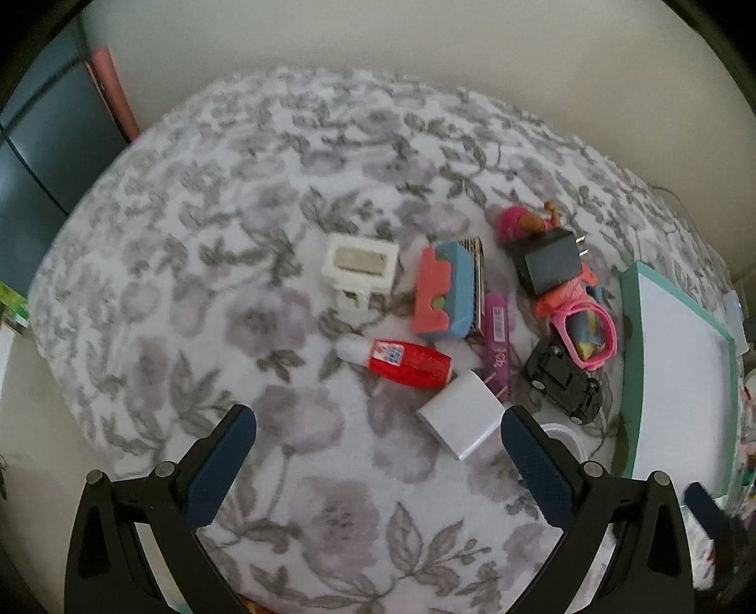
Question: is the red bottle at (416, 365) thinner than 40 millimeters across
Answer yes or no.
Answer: Yes.

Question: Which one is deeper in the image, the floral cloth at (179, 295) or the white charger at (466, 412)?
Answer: floral cloth

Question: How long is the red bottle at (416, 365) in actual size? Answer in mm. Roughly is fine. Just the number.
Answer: 75

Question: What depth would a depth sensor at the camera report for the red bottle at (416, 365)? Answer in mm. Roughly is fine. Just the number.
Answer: 178

